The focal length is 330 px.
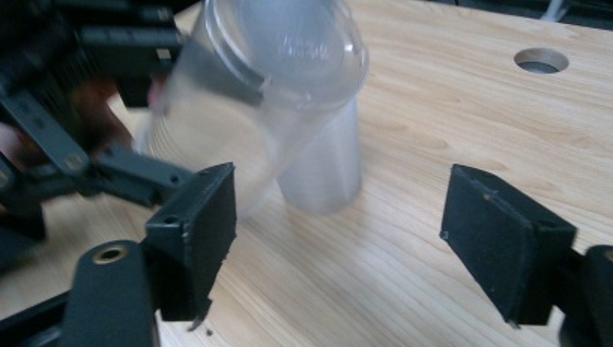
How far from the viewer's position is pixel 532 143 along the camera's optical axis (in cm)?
27.9

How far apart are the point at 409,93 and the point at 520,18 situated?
7.94 inches

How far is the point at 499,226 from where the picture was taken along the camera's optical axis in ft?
0.254

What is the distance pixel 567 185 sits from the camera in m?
0.248

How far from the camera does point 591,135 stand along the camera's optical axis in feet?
0.898

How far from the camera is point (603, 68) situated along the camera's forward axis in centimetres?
32.4

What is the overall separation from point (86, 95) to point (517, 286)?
0.206 m

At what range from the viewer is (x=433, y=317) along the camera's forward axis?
0.205 m

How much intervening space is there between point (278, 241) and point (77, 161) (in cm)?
16.4

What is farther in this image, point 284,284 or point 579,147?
point 579,147

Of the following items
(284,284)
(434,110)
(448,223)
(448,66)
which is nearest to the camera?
(448,223)

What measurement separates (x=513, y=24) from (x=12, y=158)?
0.491m

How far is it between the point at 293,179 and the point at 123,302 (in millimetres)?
186

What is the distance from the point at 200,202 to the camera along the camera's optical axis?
7.6 cm

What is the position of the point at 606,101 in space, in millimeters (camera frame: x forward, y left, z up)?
(296, -274, 66)

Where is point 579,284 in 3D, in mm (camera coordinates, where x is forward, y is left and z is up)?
(64, -54, -22)

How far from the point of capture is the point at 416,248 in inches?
9.28

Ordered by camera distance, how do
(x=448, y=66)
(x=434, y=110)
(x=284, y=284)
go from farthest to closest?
(x=448, y=66) > (x=434, y=110) > (x=284, y=284)

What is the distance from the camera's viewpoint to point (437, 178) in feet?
0.892

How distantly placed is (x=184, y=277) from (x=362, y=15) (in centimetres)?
49.3

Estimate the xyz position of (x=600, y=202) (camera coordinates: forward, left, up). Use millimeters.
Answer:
(236, -214, -21)

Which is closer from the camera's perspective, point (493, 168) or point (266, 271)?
point (266, 271)
